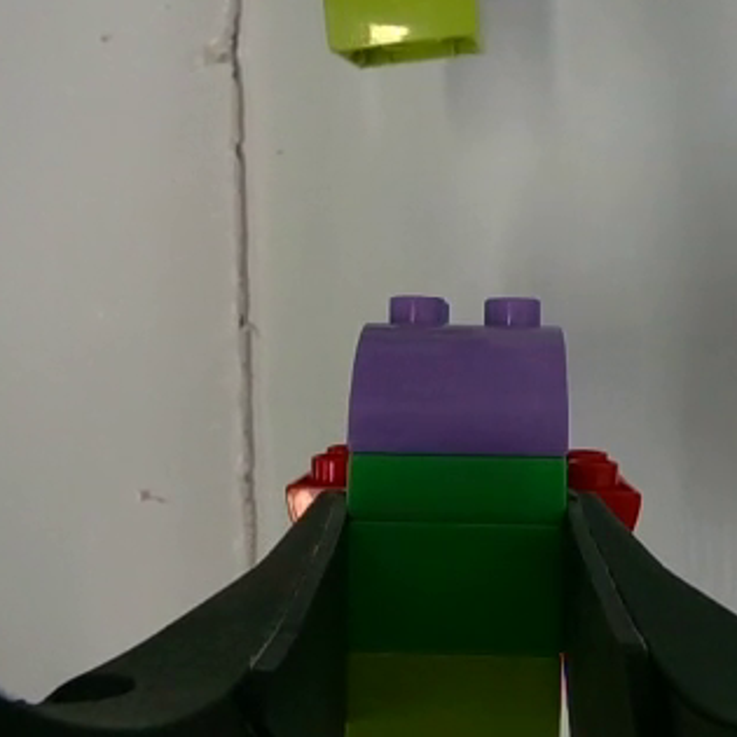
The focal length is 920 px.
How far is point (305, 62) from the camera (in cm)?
32.9
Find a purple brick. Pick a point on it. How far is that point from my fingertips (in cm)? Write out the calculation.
Where the fingertips would meet: at (456, 517), depth ≈ 14.9 cm
Purple brick: at (438, 389), depth ≈ 13.4 cm
Ahead = object depth - fingertip depth = 13.4 - 14.9 = -1.5 cm
Right of the fingertips ≈ -0.2 cm
Down from the fingertips ≈ -2.1 cm
Straight-line distance = sqrt(ahead^2 + right^2 + down^2) = sqrt((-1.5)^2 + (-0.2)^2 + (-2.1)^2) = 2.6 cm
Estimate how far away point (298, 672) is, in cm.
8.9
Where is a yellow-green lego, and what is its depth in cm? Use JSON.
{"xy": [401, 3], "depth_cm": 18.9}
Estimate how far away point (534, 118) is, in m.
0.299
